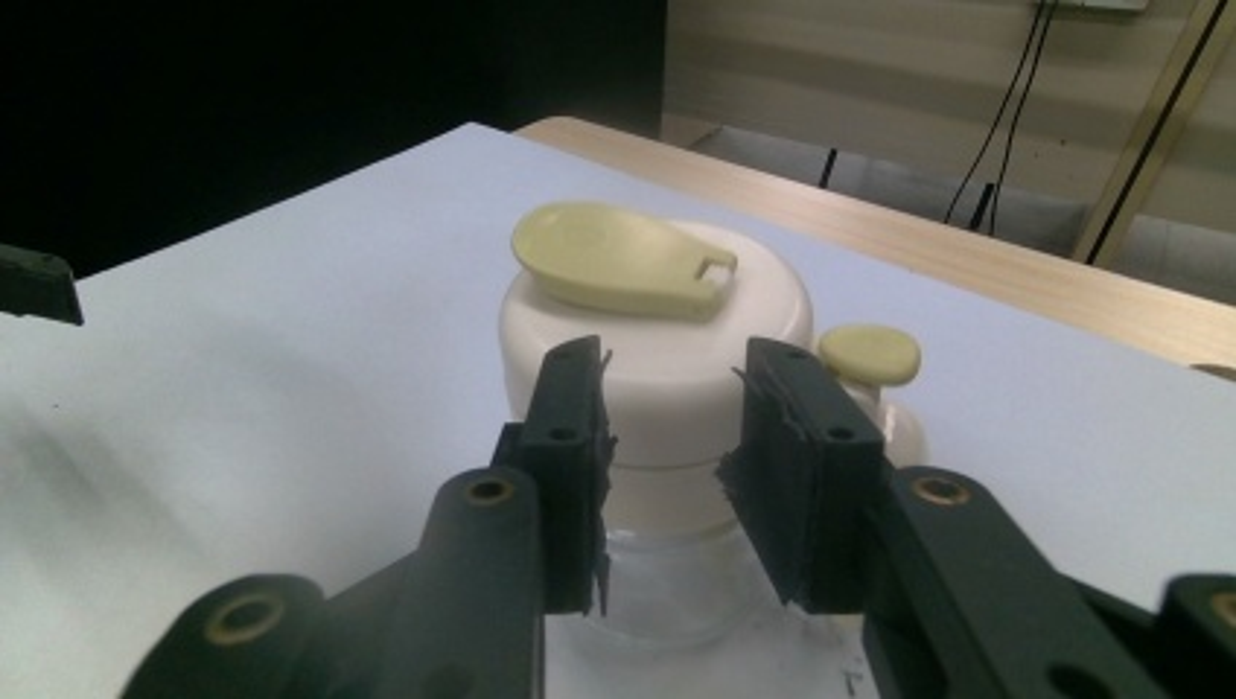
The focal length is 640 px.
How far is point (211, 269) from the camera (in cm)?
40.0
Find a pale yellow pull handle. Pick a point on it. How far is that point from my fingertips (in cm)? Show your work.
Where the fingertips would meet: pixel (667, 385), depth ≈ 11.2 cm
Pale yellow pull handle: pixel (610, 260), depth ≈ 15.1 cm
Ahead = object depth - fingertip depth = 15.1 - 11.2 = 3.9 cm
Right of the fingertips ≈ -1.0 cm
Down from the fingertips ≈ -2.7 cm
Distance = sqrt(ahead^2 + right^2 + down^2) = sqrt(3.9^2 + (-1.0)^2 + (-2.7)^2) = 4.8 cm
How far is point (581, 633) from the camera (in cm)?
20.7
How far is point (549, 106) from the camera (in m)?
1.13
